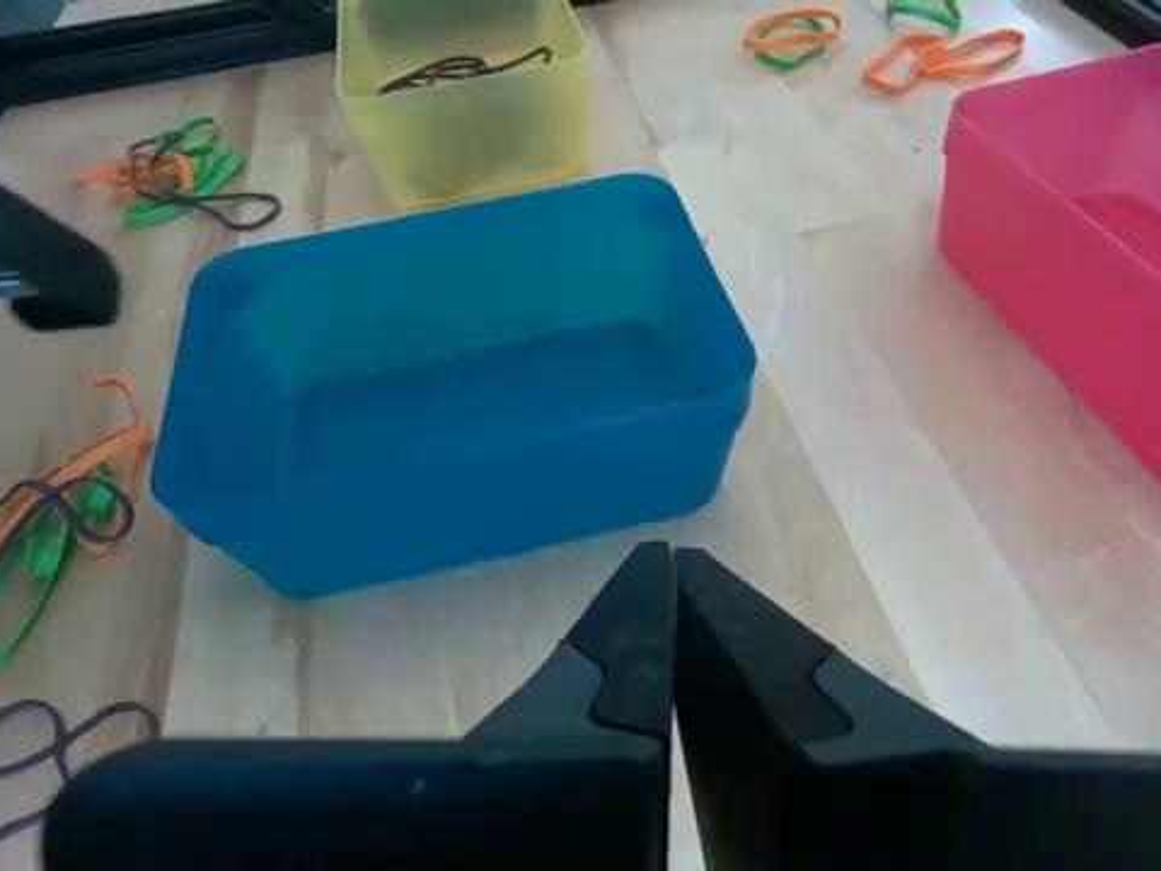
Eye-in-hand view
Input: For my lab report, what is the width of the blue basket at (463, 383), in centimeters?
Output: 18.4 centimeters
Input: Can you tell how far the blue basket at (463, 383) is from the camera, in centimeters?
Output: 33.8 centimeters
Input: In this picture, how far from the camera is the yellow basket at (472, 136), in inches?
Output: 15.8 inches
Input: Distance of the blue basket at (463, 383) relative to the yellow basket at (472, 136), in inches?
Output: 5.7 inches
